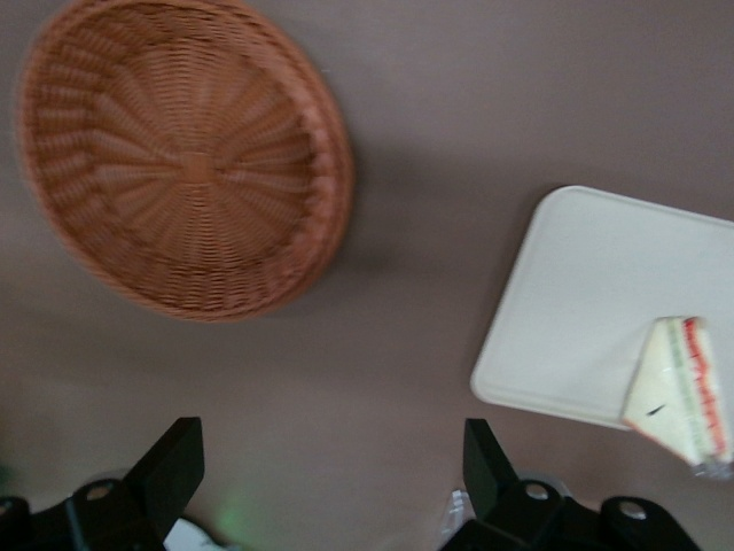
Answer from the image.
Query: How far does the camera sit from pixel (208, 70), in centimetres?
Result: 39.4 centimetres
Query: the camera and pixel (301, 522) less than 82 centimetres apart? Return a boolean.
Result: True
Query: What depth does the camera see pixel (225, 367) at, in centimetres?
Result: 54.0 centimetres
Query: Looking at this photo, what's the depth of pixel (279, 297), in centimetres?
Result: 43.7 centimetres
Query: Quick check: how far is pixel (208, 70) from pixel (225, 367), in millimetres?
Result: 329 millimetres
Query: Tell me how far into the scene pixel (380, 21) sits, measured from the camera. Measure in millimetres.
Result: 377 millimetres
